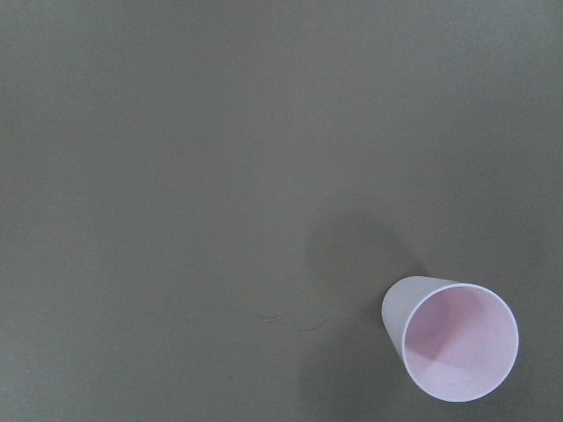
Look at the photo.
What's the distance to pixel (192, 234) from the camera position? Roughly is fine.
I'd estimate 33 centimetres.
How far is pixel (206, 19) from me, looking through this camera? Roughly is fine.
Depth: 33 centimetres.
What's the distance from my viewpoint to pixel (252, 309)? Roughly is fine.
34 centimetres from the camera.
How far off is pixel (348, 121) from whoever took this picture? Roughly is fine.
It's about 33 centimetres away.
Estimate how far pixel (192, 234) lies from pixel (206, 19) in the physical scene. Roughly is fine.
That's roughly 17 centimetres.
